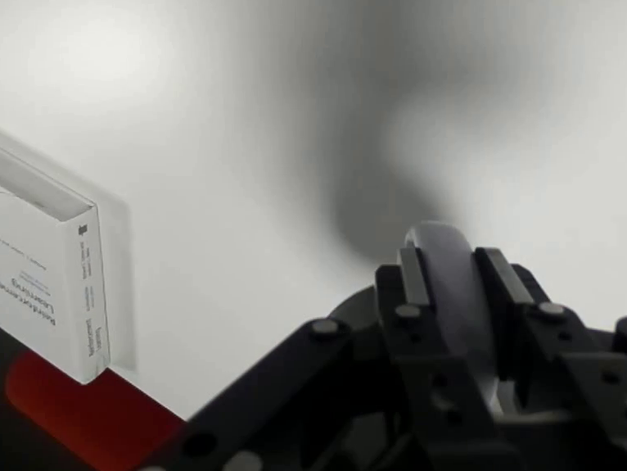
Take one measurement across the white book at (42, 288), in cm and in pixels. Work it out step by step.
Actual size ≈ 25.6 cm
Edges: (2, 149), (68, 374)
Apparent size = √((68 − 2)² + (374 − 149)²) = 234 px
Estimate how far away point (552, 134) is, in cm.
28.6
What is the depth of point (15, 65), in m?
0.477
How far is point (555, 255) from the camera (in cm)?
31.6
